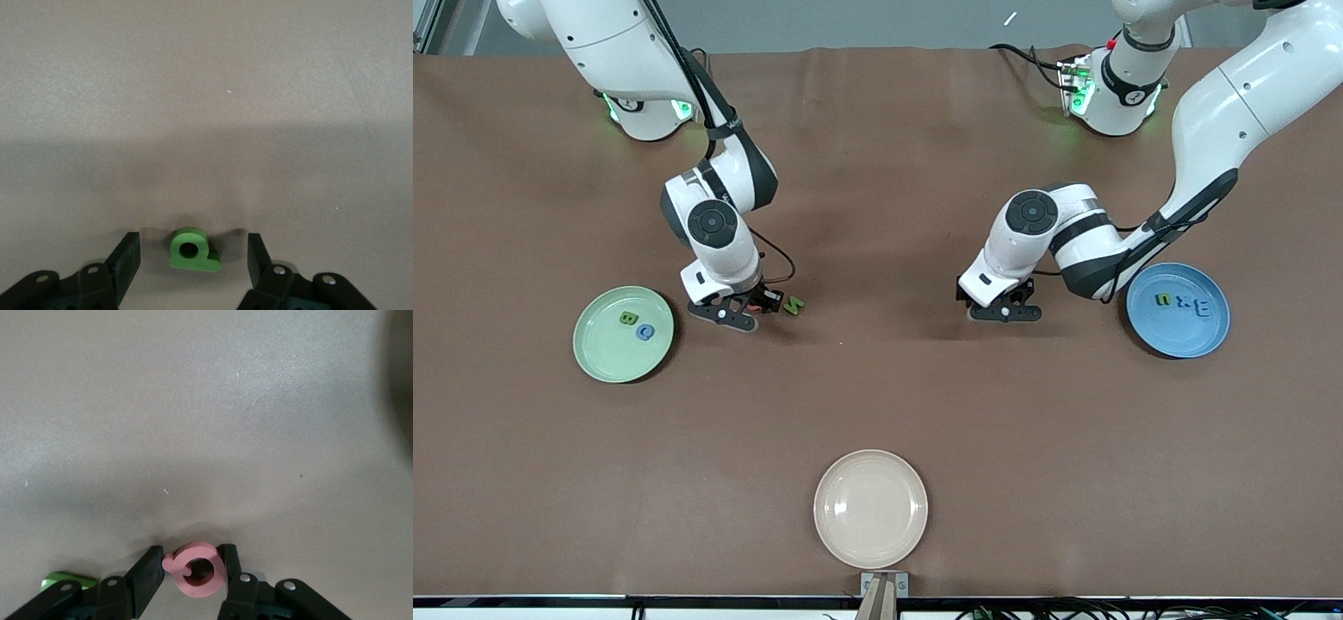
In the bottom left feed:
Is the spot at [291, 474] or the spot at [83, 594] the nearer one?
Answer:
The spot at [83, 594] is the nearer one.
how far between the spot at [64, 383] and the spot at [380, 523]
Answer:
approx 21cm
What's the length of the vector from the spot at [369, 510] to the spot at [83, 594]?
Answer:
17cm or so.
